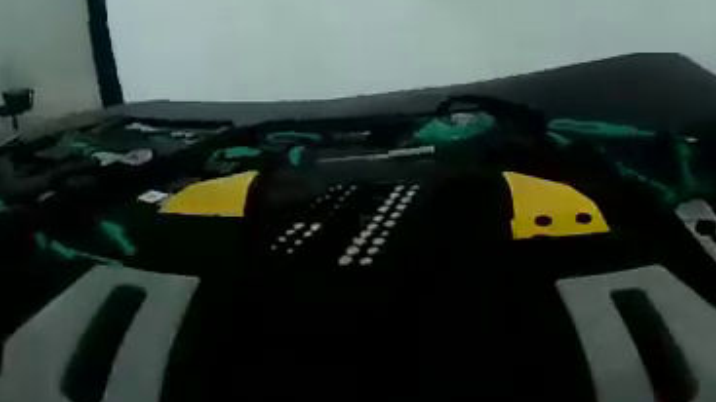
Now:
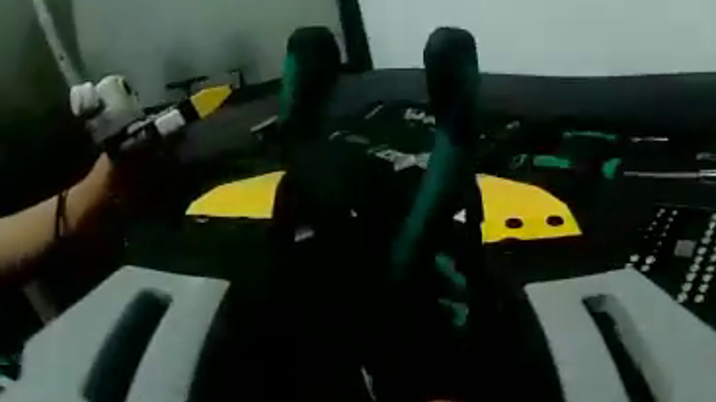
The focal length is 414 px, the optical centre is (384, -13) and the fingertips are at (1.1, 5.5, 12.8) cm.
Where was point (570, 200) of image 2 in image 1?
[252, 182]
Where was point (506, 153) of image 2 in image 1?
[207, 149]
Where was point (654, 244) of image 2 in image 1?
[324, 214]
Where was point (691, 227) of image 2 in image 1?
[370, 199]
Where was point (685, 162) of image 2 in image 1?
[380, 147]
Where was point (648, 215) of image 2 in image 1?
[321, 190]
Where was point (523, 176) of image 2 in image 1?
[222, 167]
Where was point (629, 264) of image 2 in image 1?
[291, 231]
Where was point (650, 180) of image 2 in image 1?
[337, 163]
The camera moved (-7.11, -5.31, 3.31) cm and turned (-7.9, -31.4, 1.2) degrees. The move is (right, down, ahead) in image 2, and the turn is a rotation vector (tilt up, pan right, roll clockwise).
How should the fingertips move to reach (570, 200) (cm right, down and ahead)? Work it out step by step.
In image 1: (252, 182)
Lens distortion: too large to triangulate
Depth by eye ≈ 23.8 cm
Right of the camera ≈ 12.9 cm
Down from the camera ≈ 14.7 cm
From the fingertips = (right, down, depth) − fingertips = (12.9, 14.7, 23.8) − (1.1, 5.5, 12.8) = (11.8, 9.2, 11.0) cm
Between the fingers? no
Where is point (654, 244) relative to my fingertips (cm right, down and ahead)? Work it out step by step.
In image 1: (324, 214)
Lens distortion: too large to triangulate
Depth by eye ≈ 15.9 cm
Right of the camera ≈ 15.0 cm
Down from the camera ≈ 14.3 cm
From the fingertips = (right, down, depth) − fingertips = (15.0, 14.3, 15.9) − (1.1, 5.5, 12.8) = (13.9, 8.8, 3.1) cm
Between the fingers? no
